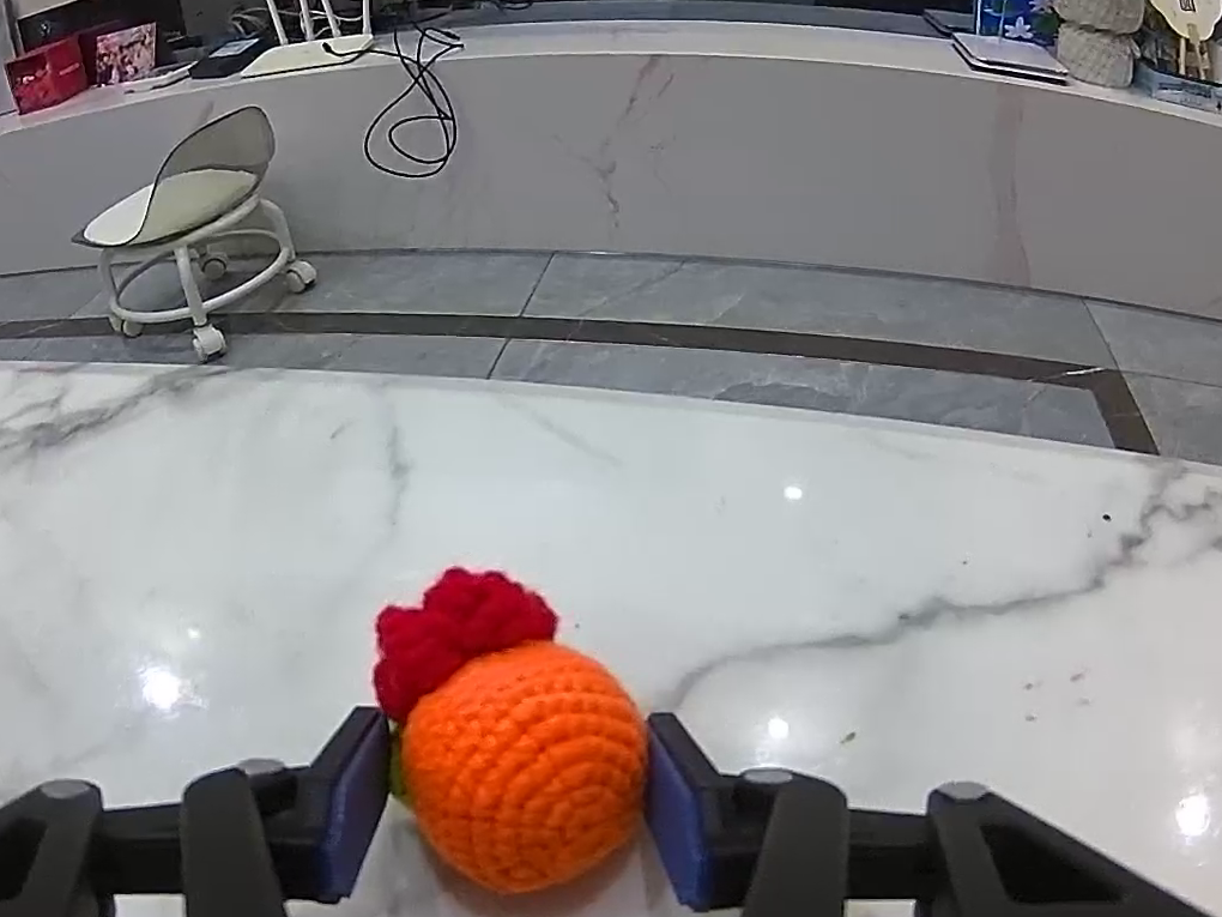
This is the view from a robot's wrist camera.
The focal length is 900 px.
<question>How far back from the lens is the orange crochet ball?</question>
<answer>approximately 11.8 cm</answer>
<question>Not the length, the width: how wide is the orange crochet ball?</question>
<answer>approximately 3.4 cm</answer>
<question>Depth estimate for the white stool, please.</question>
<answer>approximately 113.4 cm</answer>
